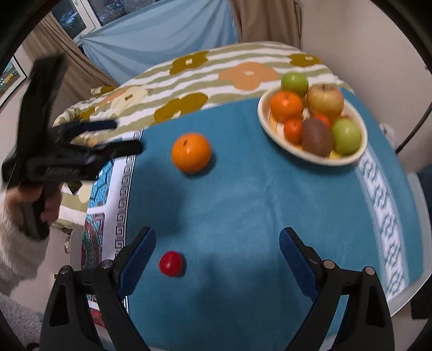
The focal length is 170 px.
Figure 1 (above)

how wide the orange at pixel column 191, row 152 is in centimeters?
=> 5.9
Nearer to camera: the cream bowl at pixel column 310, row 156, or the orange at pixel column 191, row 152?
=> cream bowl
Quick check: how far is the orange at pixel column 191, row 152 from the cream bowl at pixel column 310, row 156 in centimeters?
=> 16.0
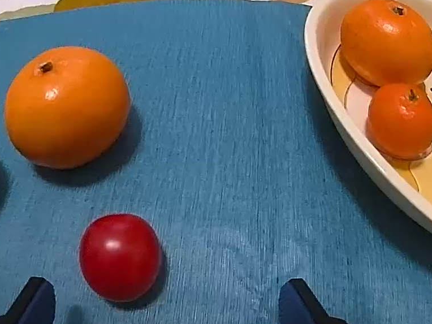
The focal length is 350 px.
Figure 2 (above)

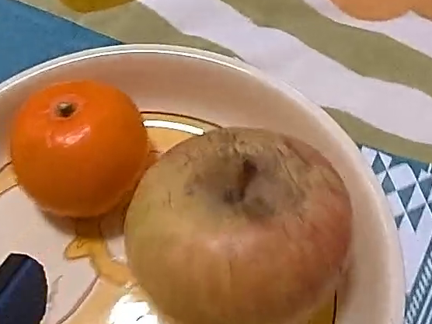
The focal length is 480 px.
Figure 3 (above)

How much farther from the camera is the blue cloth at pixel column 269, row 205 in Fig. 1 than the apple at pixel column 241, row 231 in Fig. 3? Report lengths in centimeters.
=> 8.6
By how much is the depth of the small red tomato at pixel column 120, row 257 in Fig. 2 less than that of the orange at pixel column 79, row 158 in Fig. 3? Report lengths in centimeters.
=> 4.4
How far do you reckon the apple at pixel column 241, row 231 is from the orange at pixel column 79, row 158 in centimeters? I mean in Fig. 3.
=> 7.2
